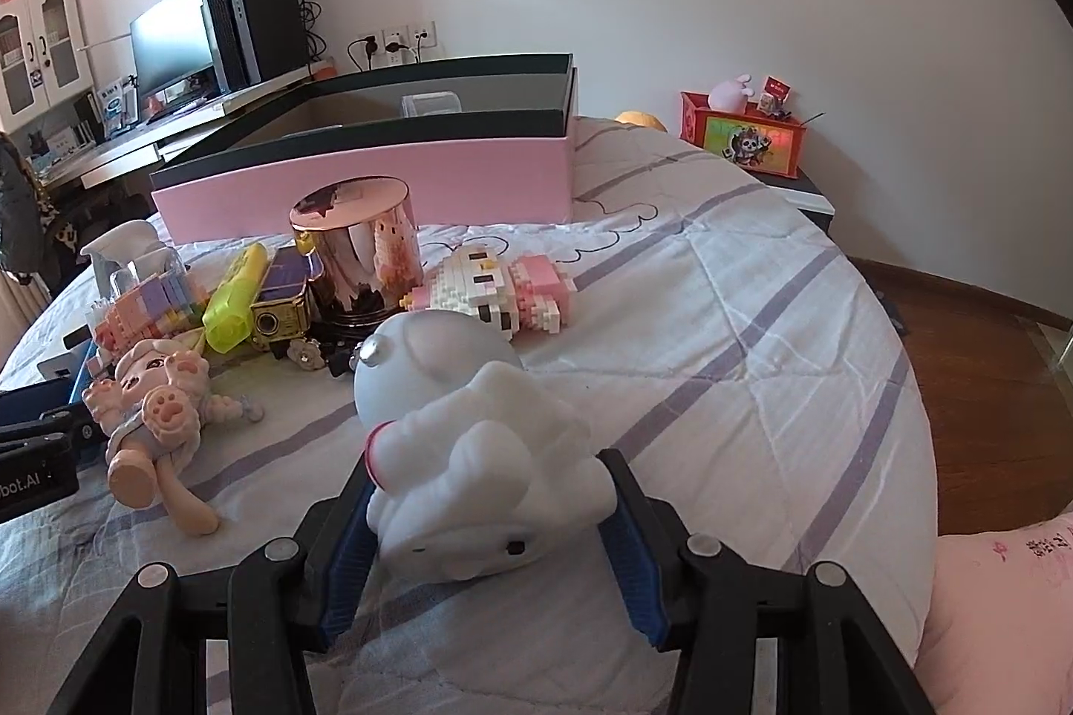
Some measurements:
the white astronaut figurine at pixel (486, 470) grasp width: 4.0 cm
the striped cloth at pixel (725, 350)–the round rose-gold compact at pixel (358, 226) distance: 12.9 cm
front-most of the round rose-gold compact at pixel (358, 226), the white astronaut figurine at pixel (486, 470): the white astronaut figurine
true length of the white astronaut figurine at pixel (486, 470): 6.0 cm
